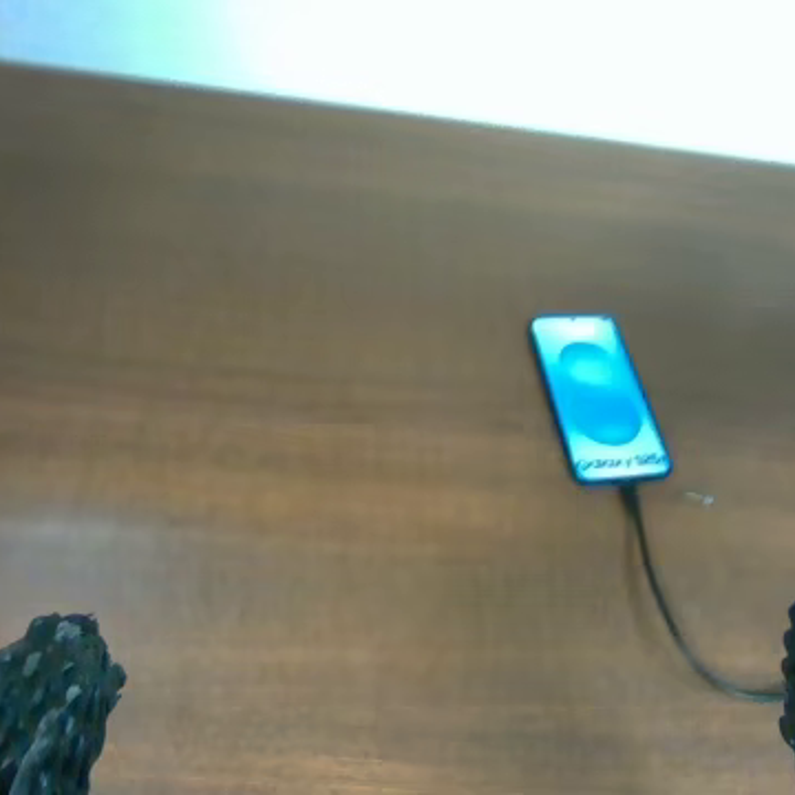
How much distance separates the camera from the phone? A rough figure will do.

521 mm

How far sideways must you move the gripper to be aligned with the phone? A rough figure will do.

117 mm to the right

